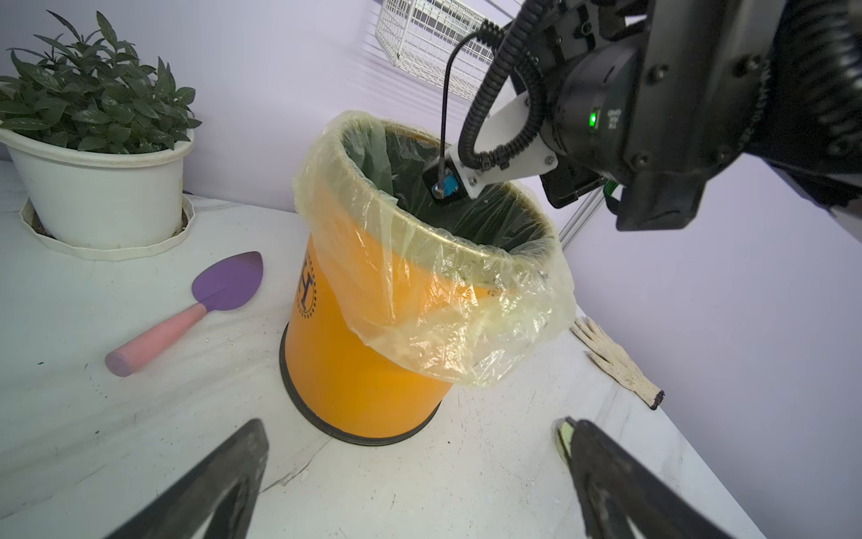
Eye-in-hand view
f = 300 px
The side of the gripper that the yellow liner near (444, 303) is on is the right.
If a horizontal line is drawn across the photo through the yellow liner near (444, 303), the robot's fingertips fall below it.
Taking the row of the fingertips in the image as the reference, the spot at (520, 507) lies below it.
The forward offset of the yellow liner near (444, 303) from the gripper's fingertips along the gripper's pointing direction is 0.11 m.
